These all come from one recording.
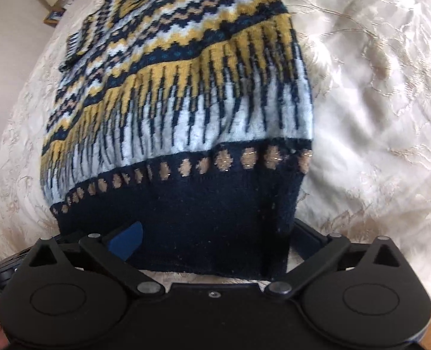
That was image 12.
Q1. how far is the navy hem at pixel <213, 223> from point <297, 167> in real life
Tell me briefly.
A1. Approximately 65mm.

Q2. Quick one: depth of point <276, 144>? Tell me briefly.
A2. Its depth is about 124mm.

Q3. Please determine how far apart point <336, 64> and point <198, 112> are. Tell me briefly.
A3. I'd say 99mm.

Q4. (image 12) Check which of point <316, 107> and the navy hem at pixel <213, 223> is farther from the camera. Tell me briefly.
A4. the navy hem at pixel <213, 223>

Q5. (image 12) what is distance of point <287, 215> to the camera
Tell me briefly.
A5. Its depth is about 122mm.

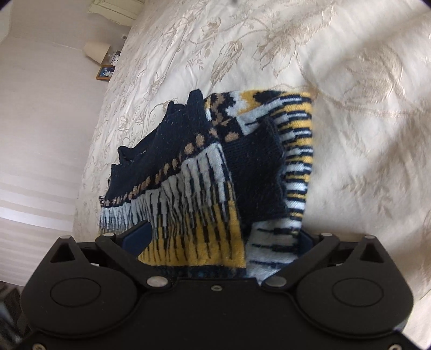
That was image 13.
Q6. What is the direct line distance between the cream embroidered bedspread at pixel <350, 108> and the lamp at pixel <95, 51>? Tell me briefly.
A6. Roughly 2074mm in a straight line.

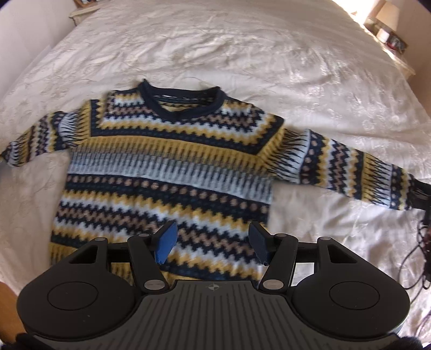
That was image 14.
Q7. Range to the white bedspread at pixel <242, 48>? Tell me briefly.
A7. Close to 525mm.

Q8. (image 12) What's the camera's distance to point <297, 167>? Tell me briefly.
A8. About 118mm from the camera.

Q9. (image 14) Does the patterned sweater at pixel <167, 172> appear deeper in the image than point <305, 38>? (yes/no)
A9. No.

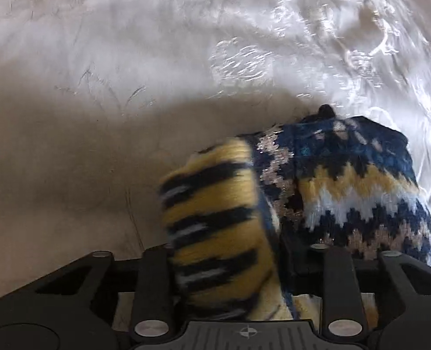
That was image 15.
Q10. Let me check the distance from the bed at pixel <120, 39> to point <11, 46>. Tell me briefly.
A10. Approximately 61mm.

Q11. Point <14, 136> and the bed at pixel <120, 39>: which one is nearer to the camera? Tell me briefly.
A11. point <14, 136>

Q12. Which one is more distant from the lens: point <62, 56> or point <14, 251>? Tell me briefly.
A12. Farther: point <62, 56>

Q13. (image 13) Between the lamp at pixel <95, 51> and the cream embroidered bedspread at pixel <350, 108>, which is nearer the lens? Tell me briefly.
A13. The cream embroidered bedspread is closer to the camera.

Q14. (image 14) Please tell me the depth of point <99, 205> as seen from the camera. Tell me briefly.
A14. I'd say 326mm.

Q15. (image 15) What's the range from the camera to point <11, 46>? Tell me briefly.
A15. Maybe 130mm.

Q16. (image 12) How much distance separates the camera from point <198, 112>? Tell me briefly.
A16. I'd say 152mm.

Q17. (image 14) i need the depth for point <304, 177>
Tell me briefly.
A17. I'd estimate 359mm.

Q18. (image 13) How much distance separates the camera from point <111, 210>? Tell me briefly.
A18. It's 348mm away.

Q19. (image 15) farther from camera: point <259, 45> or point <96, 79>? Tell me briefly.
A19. point <259, 45>

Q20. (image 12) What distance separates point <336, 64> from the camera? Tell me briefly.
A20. The depth is 111mm.

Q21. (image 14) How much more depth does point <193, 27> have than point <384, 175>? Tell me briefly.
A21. My estimate is 244mm.

